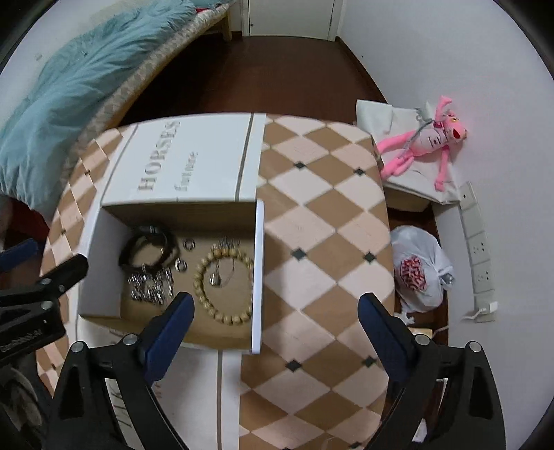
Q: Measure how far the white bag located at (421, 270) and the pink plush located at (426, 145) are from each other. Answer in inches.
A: 16.6 inches
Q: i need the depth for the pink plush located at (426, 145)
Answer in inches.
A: 21.3 inches
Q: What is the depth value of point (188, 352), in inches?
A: 7.4 inches
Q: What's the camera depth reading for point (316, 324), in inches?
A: 8.1 inches
